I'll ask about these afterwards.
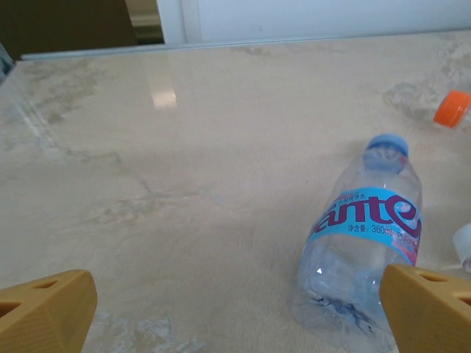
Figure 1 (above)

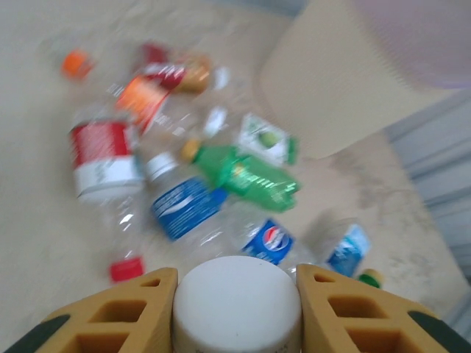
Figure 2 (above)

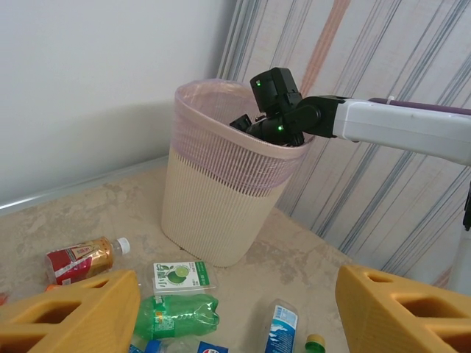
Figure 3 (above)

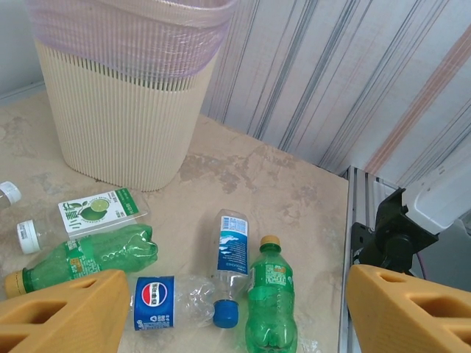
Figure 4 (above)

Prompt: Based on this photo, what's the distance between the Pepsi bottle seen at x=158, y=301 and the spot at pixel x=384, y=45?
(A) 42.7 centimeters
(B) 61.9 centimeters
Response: B

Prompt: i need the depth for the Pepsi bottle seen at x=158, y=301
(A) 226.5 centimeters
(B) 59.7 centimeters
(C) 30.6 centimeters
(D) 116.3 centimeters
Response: C

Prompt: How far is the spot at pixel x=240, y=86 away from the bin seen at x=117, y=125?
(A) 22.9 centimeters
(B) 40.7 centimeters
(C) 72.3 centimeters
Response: B

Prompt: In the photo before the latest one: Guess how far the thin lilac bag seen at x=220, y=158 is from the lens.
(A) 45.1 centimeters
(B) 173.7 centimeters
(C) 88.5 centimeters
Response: A

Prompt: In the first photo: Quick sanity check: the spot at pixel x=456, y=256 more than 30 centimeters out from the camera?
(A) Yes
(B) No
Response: B

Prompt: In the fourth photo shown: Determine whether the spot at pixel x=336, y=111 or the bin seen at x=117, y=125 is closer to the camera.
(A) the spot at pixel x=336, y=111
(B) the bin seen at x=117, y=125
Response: B

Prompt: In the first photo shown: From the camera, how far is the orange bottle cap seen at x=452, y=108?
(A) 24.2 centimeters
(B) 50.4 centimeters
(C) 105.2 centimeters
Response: A

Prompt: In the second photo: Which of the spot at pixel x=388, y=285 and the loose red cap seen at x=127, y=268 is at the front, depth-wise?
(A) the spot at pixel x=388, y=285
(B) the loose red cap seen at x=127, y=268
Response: B

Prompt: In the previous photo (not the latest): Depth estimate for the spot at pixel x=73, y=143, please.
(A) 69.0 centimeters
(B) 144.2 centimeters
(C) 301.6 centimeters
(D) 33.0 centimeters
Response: A

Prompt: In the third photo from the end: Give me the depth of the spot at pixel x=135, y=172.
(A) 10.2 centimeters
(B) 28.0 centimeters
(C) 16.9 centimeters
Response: B

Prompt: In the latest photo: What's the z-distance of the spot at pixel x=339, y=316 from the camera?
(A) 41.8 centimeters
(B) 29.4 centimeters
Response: A

